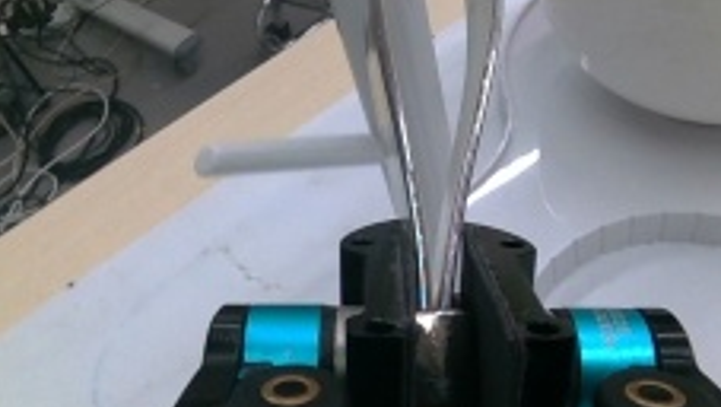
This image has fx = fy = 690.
Please identify which of the point at <719, 325> and the short side peg at <287, 157> is nearest the camera. -> short side peg at <287, 157>
Please tell me the depth of the point at <493, 399> as seen from the camera. Report lengths in centimetres. Just the number. -> 8.1
the point at <192, 173> or the point at <14, 217> nearer to camera -> point at <192, 173>
What depth would a depth sensor at the camera report for the point at <236, 160>? Report lengths in centimetres. Just the number. -> 15.0
the depth at the point at <595, 338>? Report lengths in centimetres. Just the number. -> 7.9
I'd like the distance from the camera to the point at <179, 144>. Report lengths in centimetres. Just the number. -> 36.1
